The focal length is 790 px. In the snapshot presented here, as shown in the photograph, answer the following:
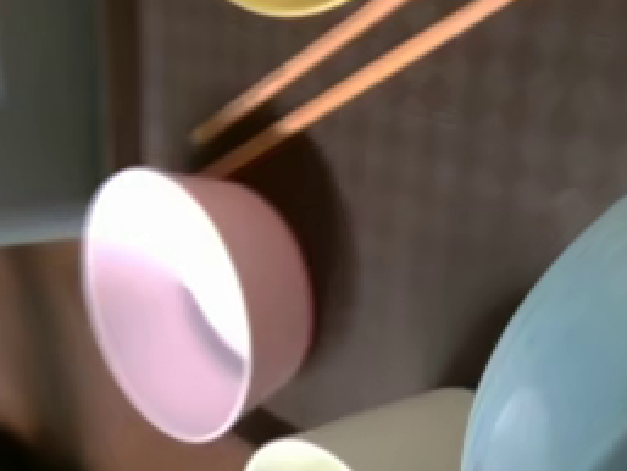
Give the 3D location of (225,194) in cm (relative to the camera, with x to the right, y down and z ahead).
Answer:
(-3.5, -1.7, 34.3)

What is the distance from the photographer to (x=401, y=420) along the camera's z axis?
25.5cm

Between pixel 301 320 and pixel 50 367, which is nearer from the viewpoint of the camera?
pixel 301 320

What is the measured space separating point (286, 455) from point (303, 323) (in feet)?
0.319

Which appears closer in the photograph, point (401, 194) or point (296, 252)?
point (401, 194)

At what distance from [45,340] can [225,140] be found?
260mm

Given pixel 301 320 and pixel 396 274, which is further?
pixel 301 320

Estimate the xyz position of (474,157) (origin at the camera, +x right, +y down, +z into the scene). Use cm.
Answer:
(5.6, -2.7, 27.3)

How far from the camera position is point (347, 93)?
1.021 feet

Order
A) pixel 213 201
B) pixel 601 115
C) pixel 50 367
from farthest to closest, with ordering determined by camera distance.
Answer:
pixel 50 367 > pixel 213 201 > pixel 601 115

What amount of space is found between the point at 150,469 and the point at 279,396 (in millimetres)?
154

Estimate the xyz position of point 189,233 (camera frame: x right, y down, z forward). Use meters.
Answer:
(-0.057, 0.000, 0.392)

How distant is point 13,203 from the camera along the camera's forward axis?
1.384 ft

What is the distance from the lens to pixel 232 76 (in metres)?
0.363

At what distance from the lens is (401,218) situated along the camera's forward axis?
11.92 inches

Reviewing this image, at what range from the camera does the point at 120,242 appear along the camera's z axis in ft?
1.277

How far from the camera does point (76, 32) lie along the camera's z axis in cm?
42.3

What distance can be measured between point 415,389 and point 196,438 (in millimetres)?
101

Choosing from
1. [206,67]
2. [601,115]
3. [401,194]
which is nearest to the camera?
[601,115]

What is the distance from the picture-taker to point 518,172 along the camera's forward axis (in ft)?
0.854

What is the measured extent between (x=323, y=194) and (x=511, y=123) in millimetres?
97

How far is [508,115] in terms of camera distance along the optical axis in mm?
260

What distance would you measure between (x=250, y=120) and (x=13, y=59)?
127 millimetres
